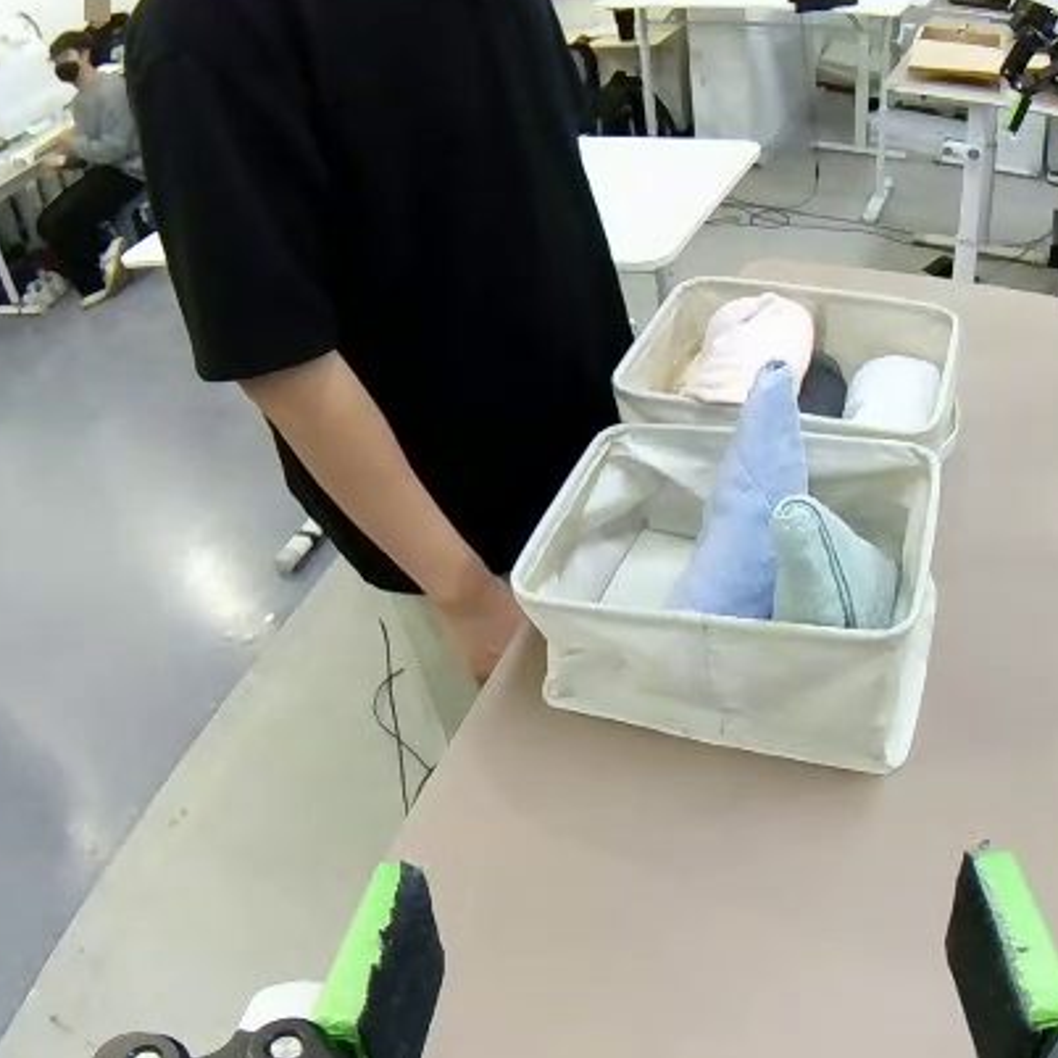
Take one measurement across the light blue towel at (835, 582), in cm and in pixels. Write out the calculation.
Actual size ≈ 7.0 cm
Opposite edges: (835, 514), (835, 625)
Apparent size = 625 - 514 = 111 px
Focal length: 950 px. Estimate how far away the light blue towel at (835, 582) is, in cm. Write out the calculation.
Depth = focal length * actual size / apparent size = 950 * 7.0 / 111 = 59.9 cm
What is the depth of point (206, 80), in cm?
51.5
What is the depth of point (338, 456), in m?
0.702
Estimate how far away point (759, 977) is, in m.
0.565
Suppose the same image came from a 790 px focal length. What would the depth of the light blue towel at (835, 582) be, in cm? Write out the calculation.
Depth = focal length * actual size / apparent size = 790 * 7.0 / 111 = 49.8 cm
